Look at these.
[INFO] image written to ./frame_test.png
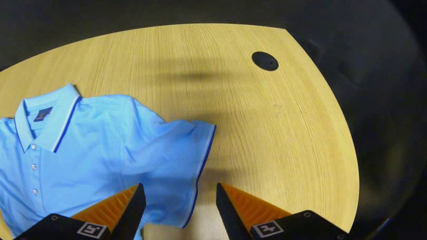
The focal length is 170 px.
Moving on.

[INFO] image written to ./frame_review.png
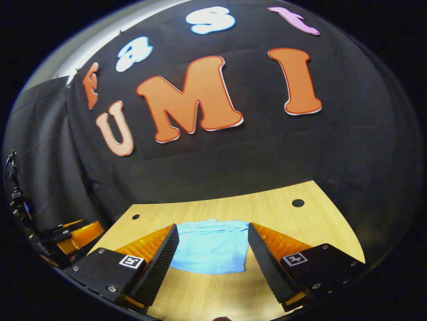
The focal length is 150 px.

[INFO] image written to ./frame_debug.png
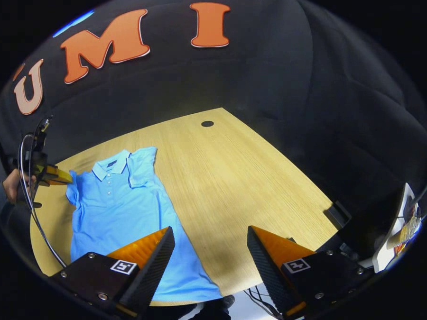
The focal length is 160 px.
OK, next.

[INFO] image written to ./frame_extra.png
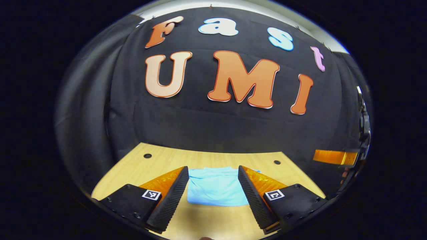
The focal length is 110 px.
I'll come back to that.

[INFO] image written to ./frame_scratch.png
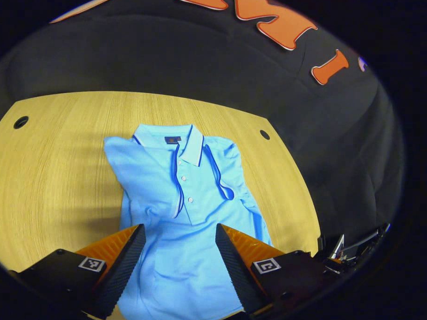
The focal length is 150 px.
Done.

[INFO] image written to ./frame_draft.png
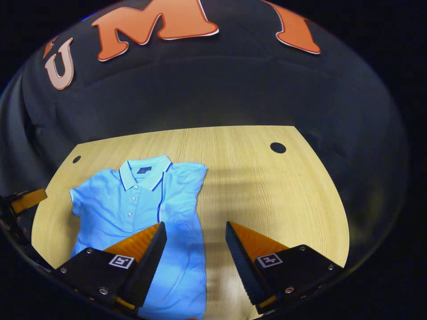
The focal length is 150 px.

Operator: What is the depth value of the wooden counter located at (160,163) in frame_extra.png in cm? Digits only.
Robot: 50.0
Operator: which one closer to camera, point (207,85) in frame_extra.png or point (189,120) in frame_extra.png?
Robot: point (207,85) in frame_extra.png
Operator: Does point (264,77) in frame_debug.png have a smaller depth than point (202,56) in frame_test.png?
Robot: No.
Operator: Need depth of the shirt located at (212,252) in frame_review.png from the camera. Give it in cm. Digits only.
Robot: 36.2
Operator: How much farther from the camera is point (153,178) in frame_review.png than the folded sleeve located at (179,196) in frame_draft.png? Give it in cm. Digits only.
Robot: 36.2
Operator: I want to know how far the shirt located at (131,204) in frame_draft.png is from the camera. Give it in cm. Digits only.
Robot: 29.2
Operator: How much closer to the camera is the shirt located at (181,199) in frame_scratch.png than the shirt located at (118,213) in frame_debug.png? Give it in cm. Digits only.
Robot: 6.0
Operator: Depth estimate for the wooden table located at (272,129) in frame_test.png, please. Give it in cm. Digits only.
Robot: 23.3
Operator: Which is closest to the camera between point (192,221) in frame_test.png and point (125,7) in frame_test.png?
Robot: point (192,221) in frame_test.png
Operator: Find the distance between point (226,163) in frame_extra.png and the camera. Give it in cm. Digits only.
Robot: 57.6
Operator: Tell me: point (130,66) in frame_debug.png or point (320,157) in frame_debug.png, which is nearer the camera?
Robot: point (130,66) in frame_debug.png
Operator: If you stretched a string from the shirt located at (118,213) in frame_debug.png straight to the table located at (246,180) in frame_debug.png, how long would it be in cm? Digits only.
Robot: 34.7
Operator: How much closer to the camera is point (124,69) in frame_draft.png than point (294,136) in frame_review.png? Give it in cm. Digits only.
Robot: 19.5
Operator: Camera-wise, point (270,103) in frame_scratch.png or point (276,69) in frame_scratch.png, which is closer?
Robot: point (276,69) in frame_scratch.png
